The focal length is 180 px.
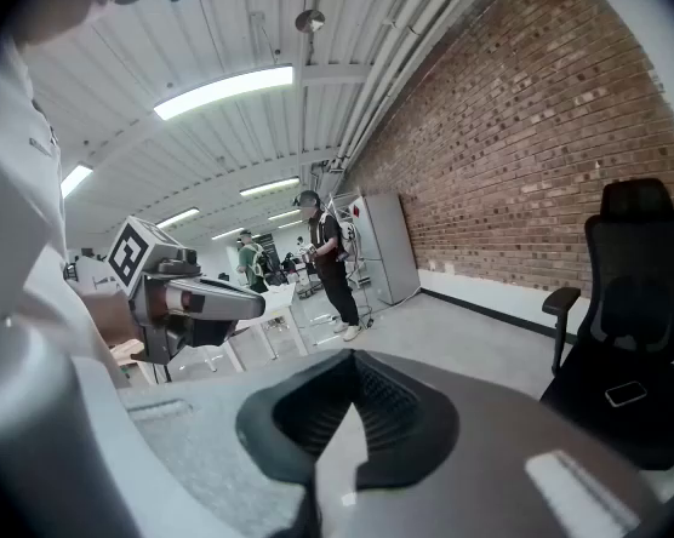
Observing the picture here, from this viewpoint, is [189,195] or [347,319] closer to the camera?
[347,319]

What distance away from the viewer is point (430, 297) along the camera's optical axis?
216.6 cm

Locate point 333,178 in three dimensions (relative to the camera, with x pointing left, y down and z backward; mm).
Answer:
(93, -2152, -4120)

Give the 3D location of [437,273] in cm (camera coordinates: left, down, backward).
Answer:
(-122.0, 6.0, -207.1)

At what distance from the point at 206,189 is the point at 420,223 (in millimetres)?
3648

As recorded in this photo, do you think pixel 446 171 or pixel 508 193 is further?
pixel 446 171

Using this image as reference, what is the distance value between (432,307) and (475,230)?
990 mm

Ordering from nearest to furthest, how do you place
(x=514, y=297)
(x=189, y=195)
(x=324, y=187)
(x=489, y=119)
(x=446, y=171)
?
(x=489, y=119) < (x=514, y=297) < (x=446, y=171) < (x=189, y=195) < (x=324, y=187)

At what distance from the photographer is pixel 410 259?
2348mm

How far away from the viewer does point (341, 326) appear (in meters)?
2.18

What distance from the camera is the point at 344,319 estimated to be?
2075mm

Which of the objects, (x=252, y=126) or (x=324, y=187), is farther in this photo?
(x=324, y=187)

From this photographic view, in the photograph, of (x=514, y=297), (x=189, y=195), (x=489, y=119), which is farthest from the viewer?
(x=189, y=195)

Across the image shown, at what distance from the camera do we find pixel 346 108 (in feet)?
6.87

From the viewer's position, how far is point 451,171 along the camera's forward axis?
4.535 feet

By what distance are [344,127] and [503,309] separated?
333.7cm

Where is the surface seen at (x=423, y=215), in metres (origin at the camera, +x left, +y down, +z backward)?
(-1.019, -0.636, -1.984)

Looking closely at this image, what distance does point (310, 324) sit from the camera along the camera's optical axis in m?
2.60

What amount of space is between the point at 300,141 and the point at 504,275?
3.25 metres

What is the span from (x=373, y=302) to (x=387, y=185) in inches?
68.78

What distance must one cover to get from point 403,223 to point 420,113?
1327 millimetres

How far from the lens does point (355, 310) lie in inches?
80.06

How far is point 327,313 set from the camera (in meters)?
2.83
